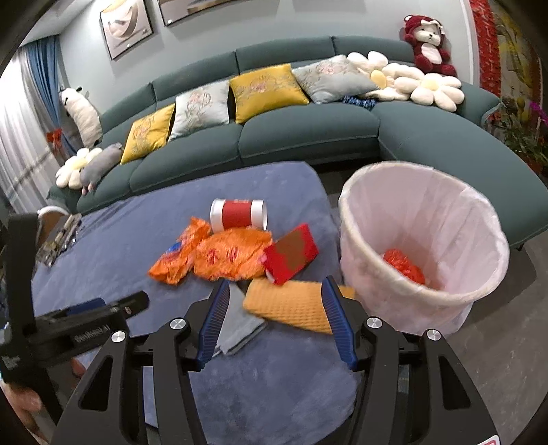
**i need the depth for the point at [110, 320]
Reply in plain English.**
It's about 101 millimetres away.

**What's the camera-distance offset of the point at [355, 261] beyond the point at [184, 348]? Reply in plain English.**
Something like 166 millimetres.

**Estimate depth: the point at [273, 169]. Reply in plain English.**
Roughly 529 millimetres from the viewpoint.

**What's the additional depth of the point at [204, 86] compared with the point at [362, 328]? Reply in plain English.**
That's about 1072 millimetres.

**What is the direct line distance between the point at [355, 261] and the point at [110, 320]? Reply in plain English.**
Close to 245 millimetres.

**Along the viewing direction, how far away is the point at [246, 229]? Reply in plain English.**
I'd estimate 332 millimetres.

